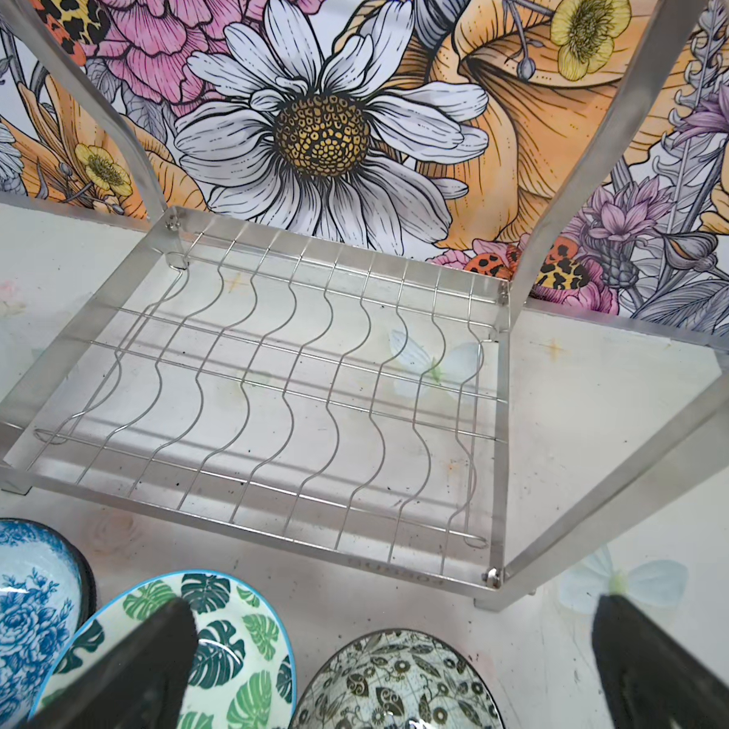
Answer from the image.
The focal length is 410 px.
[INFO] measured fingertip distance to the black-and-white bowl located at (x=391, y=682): 0.20m
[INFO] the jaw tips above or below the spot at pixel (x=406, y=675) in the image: above
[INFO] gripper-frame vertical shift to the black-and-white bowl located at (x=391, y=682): down by 0.18m
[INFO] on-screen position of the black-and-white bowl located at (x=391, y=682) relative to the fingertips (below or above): below
